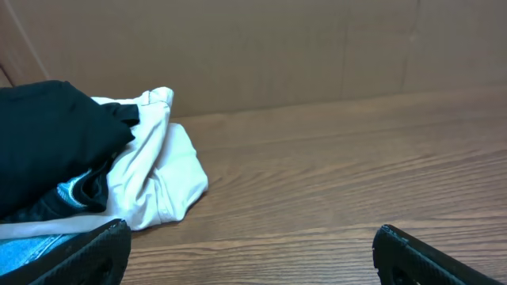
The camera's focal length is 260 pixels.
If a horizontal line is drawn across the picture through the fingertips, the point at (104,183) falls above it.
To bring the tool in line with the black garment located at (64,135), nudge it left.
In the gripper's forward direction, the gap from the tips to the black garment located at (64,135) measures 20.0 cm.
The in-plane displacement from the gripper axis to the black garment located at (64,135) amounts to 22.2 cm to the left and 5.1 cm down.
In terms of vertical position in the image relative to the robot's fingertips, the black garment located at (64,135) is further up.
